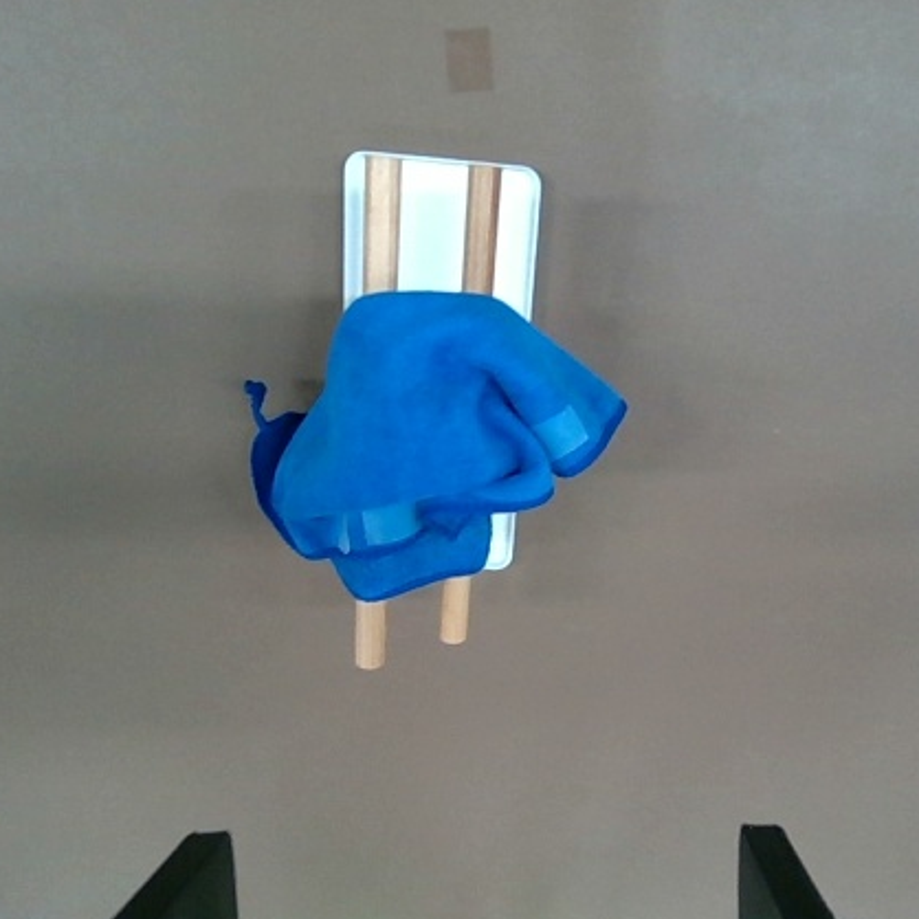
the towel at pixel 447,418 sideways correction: 3 cm left
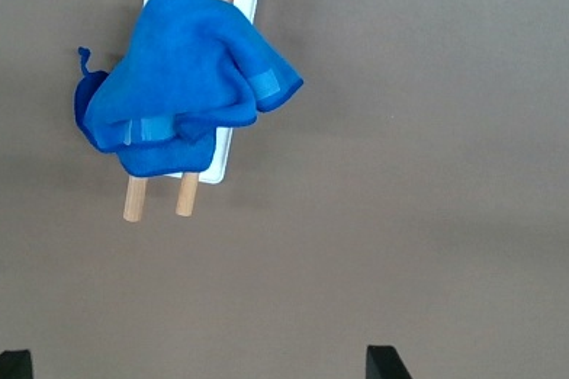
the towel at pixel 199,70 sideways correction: 2 cm left
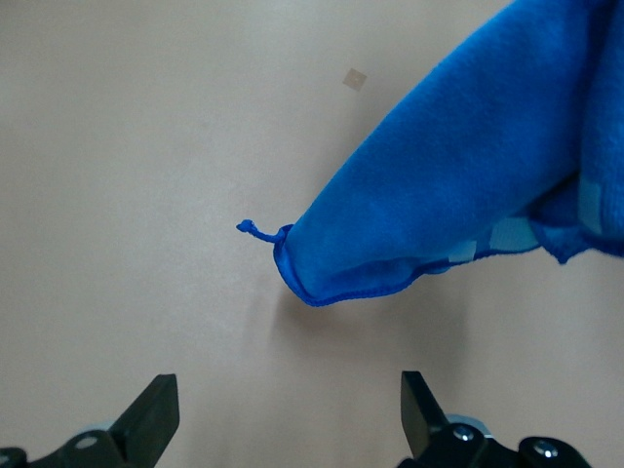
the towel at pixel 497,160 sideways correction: 8 cm right
